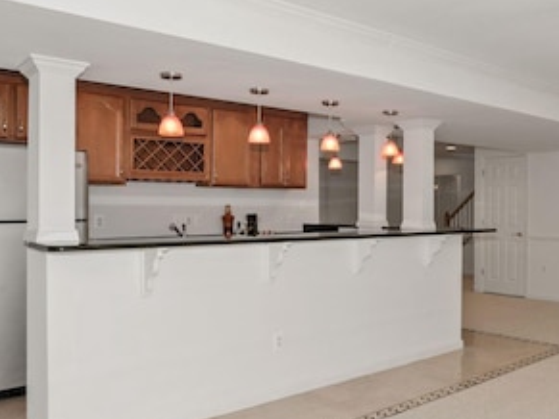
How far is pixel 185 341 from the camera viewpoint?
400cm

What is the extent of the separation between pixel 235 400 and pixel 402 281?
182 cm

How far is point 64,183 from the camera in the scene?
384 centimetres

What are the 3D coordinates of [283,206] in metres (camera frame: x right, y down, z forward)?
(0.08, -0.03, 6.45)

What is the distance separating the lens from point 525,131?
631 cm

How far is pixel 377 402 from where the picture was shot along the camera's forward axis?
411 centimetres

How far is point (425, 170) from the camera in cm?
559

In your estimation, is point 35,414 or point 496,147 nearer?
point 35,414

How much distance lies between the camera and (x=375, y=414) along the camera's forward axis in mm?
3881

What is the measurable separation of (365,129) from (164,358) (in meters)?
3.33

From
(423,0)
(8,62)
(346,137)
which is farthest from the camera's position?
(346,137)

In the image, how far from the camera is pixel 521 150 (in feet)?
27.5

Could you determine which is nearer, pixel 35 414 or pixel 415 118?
pixel 35 414

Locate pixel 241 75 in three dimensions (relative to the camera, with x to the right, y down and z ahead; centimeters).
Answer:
(-22, -88, 410)

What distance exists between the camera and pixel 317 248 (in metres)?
4.62

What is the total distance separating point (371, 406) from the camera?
13.3 ft

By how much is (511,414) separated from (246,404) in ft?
5.87

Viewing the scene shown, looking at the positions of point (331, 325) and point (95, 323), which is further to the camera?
point (331, 325)

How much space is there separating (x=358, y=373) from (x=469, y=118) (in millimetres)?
2563

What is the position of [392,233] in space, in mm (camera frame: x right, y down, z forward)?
(989, 208, 5056)

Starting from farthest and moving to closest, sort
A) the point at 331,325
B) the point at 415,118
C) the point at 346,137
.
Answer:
the point at 346,137, the point at 415,118, the point at 331,325

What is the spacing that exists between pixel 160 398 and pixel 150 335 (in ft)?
1.31

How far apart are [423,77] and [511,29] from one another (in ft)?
2.49
